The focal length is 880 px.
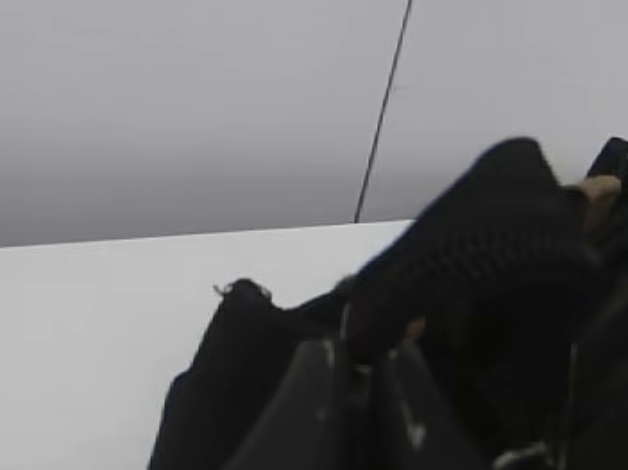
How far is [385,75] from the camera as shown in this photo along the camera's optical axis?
2.284 ft

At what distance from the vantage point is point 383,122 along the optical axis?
2.360 ft

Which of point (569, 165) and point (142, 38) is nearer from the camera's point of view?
point (142, 38)

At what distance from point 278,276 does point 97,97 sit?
177mm

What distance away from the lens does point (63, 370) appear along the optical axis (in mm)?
463

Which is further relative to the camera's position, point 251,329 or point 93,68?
point 93,68

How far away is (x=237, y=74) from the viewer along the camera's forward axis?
0.642 meters

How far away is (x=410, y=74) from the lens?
70.6cm

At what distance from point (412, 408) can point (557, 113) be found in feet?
2.430

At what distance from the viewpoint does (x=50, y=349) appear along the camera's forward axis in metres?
0.475

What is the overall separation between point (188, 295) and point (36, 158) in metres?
0.161

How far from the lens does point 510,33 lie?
28.61 inches

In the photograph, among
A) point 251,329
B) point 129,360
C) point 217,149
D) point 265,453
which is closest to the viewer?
point 265,453

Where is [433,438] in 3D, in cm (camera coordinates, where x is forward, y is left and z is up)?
(9.2, -1.2, -2.1)

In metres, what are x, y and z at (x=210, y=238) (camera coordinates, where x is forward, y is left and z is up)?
(0.609, 0.071, -0.002)

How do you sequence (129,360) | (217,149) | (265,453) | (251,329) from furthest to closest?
(217,149) → (129,360) → (251,329) → (265,453)

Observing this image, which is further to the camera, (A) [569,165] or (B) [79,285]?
(A) [569,165]

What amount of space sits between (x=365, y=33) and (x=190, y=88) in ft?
0.471

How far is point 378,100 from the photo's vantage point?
70.7 centimetres

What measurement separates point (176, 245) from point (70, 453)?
0.200 metres

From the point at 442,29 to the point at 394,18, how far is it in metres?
0.047

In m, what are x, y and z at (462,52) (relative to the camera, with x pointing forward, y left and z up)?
(0.716, -0.123, 0.151)

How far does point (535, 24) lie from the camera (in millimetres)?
733
